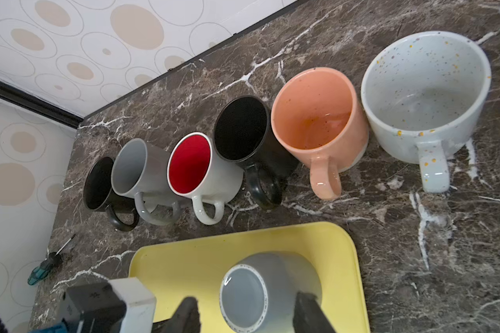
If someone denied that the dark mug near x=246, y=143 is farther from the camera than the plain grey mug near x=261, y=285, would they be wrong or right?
wrong
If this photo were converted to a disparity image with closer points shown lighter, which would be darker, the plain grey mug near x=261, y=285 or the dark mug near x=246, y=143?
the dark mug
